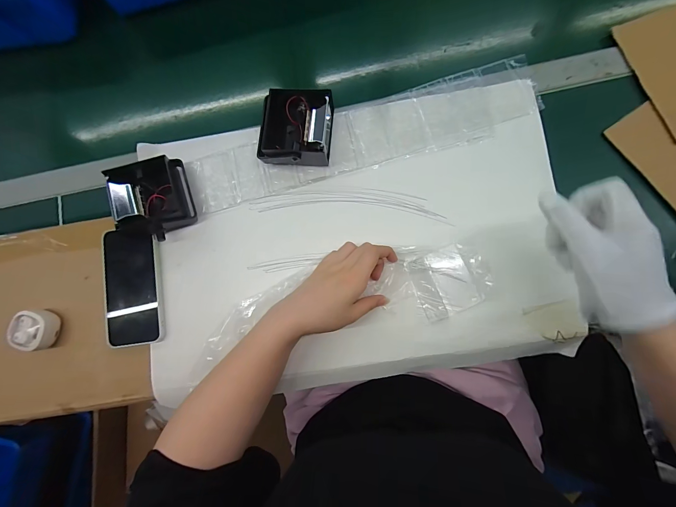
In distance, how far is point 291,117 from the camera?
0.412m

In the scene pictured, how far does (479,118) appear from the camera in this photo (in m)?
0.402

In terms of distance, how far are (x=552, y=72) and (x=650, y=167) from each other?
174 mm

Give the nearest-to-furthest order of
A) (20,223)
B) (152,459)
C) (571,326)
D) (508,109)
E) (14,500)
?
(152,459)
(571,326)
(508,109)
(20,223)
(14,500)

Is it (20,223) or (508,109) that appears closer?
(508,109)

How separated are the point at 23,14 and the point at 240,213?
0.469m

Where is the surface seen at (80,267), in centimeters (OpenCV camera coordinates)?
(-36.1, 1.9, 42.3)

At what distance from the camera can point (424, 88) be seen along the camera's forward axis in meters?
0.418

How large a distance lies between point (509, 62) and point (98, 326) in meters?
0.665

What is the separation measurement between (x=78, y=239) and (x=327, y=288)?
36.8cm

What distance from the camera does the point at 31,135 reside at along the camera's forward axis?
0.534 metres

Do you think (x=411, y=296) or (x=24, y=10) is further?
(x=24, y=10)

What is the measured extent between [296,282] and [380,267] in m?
0.106

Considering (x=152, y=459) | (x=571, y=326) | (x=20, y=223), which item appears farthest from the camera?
(x=20, y=223)

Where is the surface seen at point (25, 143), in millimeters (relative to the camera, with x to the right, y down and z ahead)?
(-553, -195, 533)

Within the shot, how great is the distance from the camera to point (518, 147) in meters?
0.413

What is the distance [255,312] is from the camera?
368 millimetres

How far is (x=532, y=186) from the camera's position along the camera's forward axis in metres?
0.400

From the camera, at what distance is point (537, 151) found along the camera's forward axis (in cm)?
40.0

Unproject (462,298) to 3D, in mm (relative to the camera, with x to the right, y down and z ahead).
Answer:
(156, 57, 377)

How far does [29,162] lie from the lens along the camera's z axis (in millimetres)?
547

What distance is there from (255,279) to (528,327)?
0.350 metres

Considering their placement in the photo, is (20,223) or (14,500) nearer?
(20,223)
